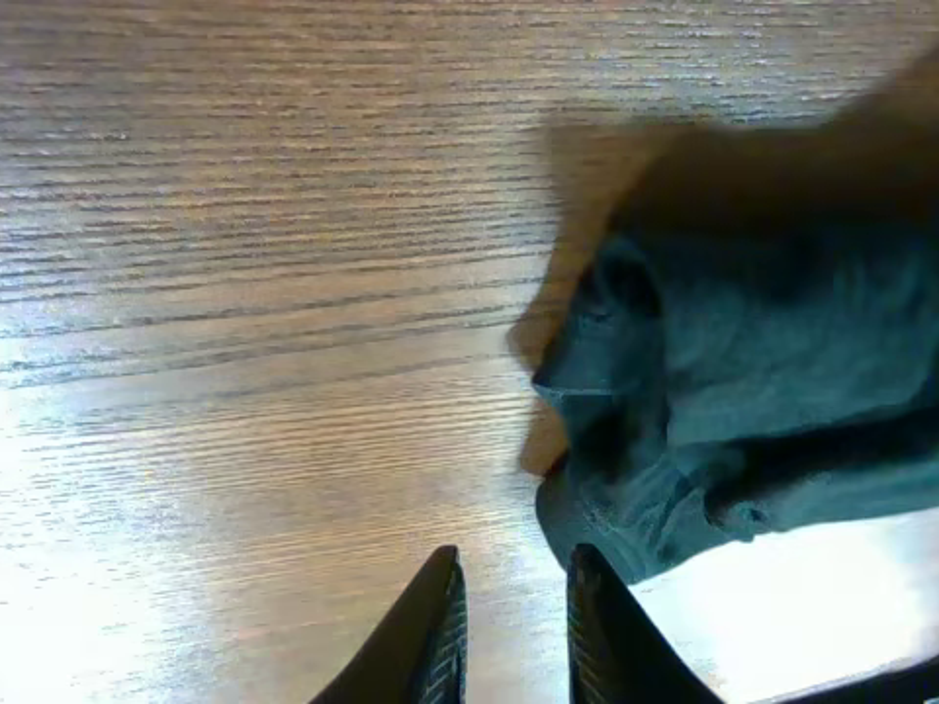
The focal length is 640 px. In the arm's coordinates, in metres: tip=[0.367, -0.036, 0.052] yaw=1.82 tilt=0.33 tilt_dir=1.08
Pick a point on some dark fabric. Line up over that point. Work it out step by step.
Dark fabric: pixel (818, 372)
Where the gripper would land: (450, 333)
Offset right in the picture ~ 0.072 m
Offset up in the picture ~ 0.001 m
Picture right, in the arm's axes = (cos(yaw), sin(yaw)) = (cos(1.82), sin(1.82)) = (-0.247, 0.969)
Picture up, in the arm's axes = (-sin(yaw), cos(yaw)) = (-0.969, -0.247)
Move = offset right * picture right + offset up * picture up = 0.072 * (-0.247, 0.969) + 0.001 * (-0.969, -0.247) = (-0.019, 0.070) m
New position = tip + move = (0.367, -0.036) + (-0.019, 0.070) = (0.348, 0.034) m
Length of the move = sqrt((-0.019)**2 + 0.070**2) = 0.073 m
Lined up before moving (within 0.02 m)? 0.073 >= 0.02, so no
